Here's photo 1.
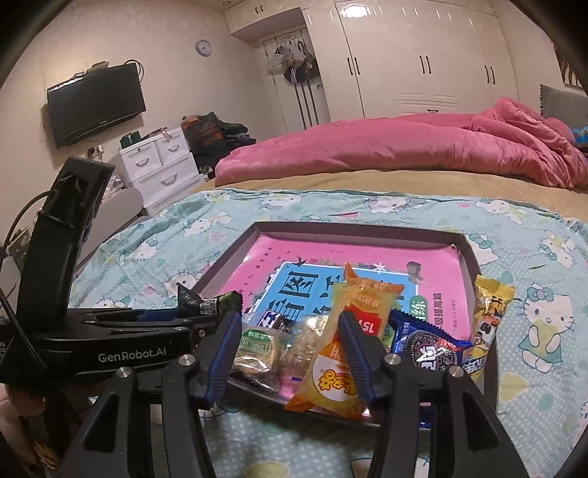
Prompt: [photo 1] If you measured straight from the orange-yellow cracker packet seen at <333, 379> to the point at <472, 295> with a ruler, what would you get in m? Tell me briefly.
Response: About 0.174 m apart.

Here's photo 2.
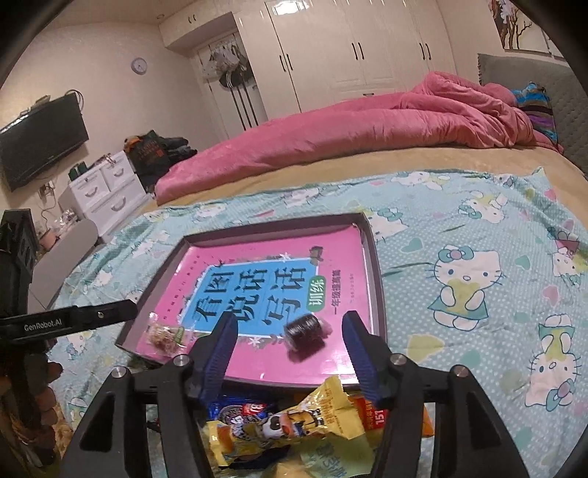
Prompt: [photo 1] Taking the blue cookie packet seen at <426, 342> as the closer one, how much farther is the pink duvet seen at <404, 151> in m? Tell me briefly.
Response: Around 0.370 m, I think.

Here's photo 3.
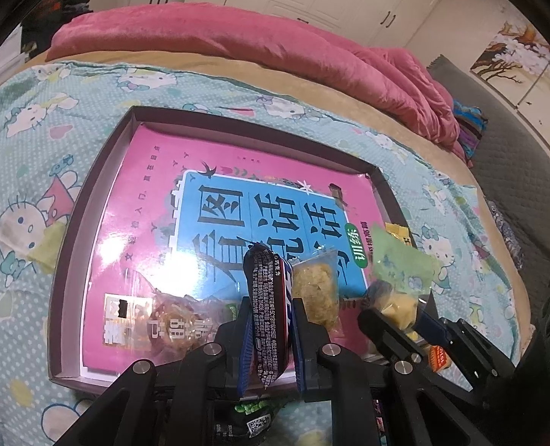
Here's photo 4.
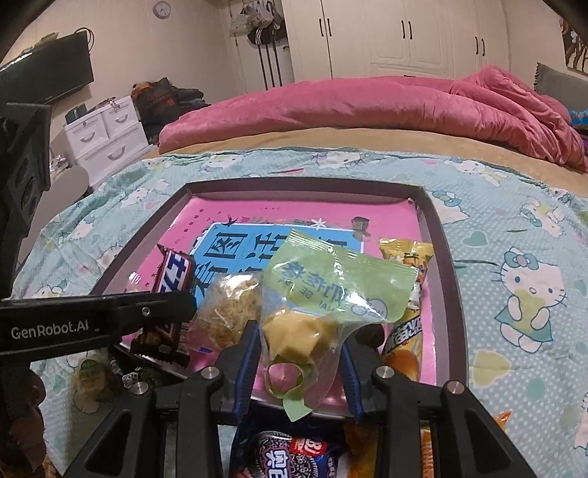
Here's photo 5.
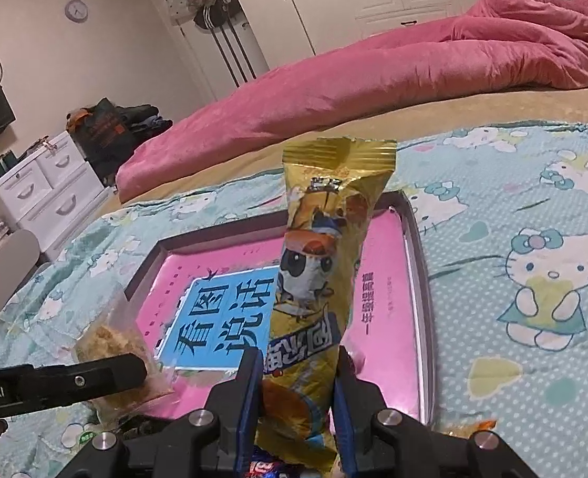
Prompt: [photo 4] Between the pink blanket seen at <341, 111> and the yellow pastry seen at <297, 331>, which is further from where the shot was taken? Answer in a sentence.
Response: The farther one is the pink blanket.

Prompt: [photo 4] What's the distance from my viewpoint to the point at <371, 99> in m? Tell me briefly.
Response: 0.500 m, roughly.

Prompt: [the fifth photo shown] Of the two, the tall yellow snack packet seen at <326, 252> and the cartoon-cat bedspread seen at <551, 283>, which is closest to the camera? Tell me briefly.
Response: The tall yellow snack packet, it seems.

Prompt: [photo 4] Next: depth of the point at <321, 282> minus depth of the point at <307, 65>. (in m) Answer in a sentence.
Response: My estimate is -1.921 m.

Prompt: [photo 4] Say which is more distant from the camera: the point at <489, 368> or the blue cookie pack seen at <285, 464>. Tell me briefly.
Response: Looks like the point at <489, 368>.

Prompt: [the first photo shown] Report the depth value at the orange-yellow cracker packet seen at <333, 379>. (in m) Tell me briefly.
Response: Looks like 0.113 m.

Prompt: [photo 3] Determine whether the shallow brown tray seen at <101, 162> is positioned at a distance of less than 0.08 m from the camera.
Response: No.

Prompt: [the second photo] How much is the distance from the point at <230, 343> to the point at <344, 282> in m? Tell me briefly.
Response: About 0.169 m, straight-line.

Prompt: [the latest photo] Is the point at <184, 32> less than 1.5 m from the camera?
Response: No.

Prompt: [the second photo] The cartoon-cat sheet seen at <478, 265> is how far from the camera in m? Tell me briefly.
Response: Around 0.195 m.

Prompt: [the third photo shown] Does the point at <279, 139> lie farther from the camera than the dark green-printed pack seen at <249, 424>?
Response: Yes.

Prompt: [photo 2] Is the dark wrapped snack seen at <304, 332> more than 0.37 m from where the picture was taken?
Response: No.

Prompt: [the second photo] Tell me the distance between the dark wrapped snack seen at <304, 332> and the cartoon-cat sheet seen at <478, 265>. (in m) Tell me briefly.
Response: roughly 0.211 m

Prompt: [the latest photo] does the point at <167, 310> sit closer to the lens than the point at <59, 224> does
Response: Yes.

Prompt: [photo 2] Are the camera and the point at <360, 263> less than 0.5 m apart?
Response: Yes.

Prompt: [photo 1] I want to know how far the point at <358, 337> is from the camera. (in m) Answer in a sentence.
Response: It's 0.094 m away.

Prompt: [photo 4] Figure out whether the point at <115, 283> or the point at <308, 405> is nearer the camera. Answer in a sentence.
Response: The point at <308, 405> is in front.

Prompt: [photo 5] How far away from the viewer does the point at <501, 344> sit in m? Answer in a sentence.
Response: That's 0.171 m.

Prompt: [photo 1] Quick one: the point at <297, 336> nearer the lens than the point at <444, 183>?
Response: Yes.

